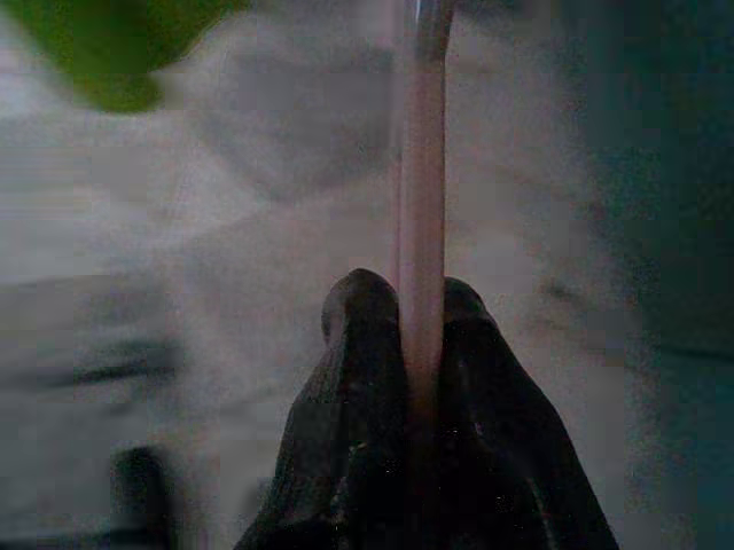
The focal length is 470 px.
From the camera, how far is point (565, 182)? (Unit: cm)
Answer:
83.4 centimeters
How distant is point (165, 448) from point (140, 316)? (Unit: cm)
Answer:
19.0 centimeters
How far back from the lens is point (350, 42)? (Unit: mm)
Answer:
823 millimeters
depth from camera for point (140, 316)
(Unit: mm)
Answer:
677 millimeters
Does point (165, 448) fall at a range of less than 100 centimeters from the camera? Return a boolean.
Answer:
true
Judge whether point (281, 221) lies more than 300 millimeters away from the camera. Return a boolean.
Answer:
true
